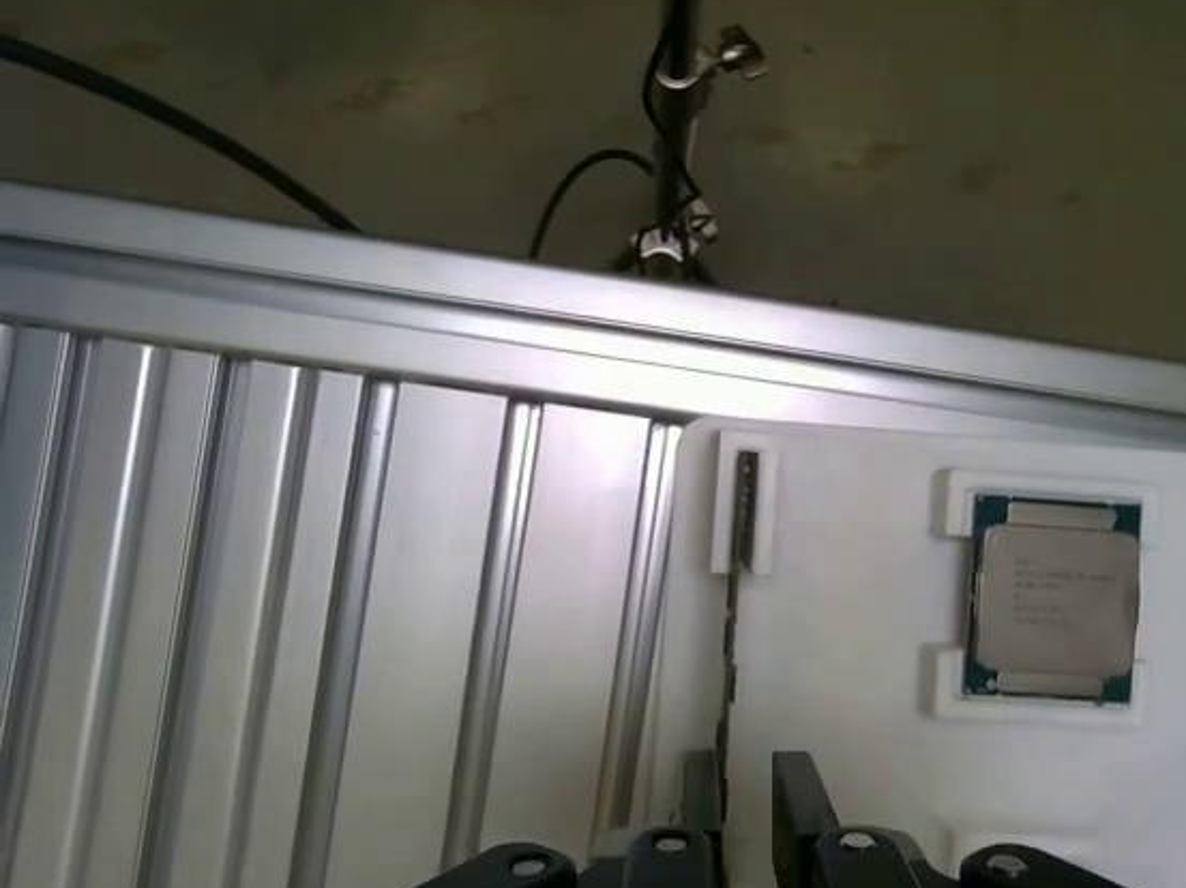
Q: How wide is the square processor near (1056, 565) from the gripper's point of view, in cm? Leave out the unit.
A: 4.3
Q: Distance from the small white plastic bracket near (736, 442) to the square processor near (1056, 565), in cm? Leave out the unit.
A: 9.0
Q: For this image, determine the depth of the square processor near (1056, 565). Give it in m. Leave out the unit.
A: 0.217
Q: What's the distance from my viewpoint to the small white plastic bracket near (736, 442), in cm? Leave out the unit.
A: 20.5
